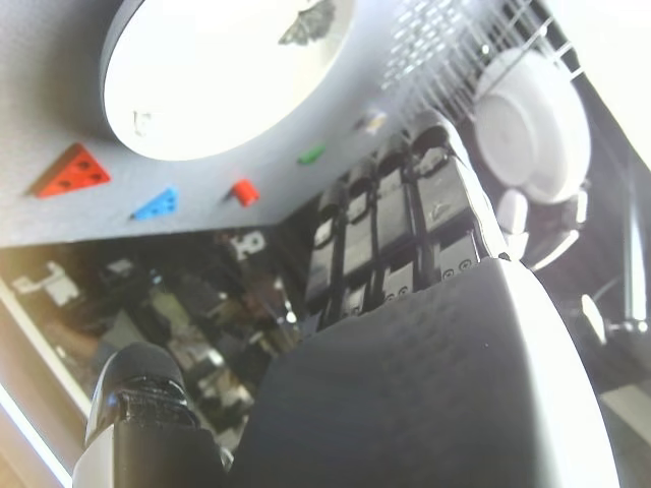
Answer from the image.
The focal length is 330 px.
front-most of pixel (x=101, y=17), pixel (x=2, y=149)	pixel (x=101, y=17)
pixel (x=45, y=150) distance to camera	8.3 inches
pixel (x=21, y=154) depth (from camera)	7.9 inches
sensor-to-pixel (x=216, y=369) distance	87.3 inches
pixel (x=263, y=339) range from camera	87.8 inches
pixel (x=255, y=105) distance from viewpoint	12.0 inches
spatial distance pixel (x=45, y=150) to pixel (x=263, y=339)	84.2 inches
